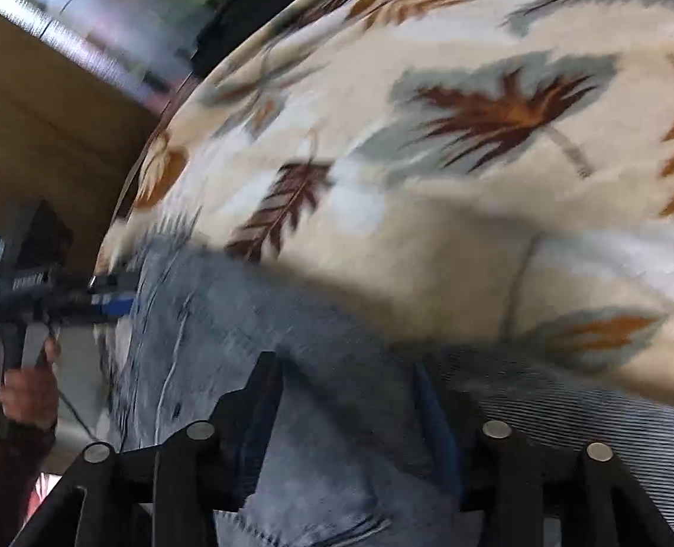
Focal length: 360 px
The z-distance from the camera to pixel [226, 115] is 39.7 centimeters.
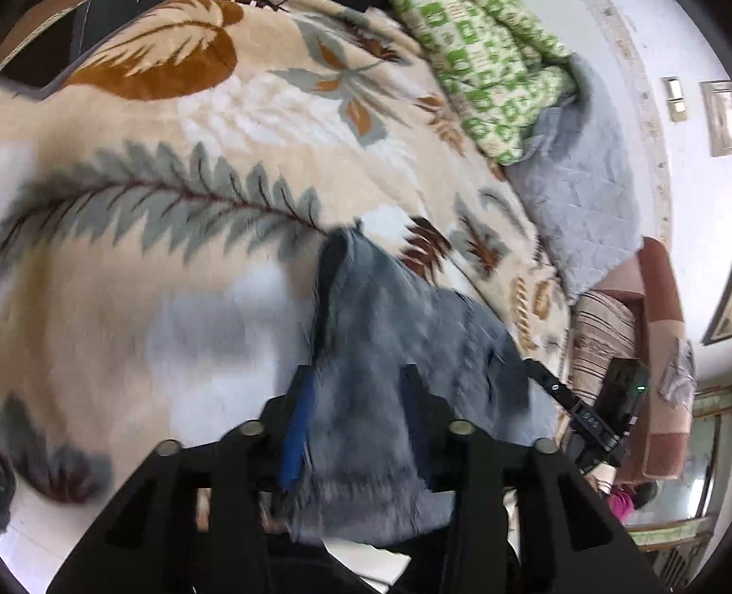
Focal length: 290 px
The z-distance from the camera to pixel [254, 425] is 7.3 centimeters.
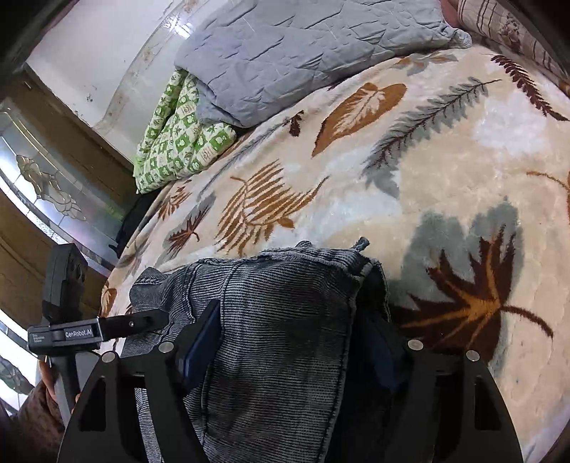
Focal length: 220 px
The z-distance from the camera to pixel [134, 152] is 89.1 centimeters.
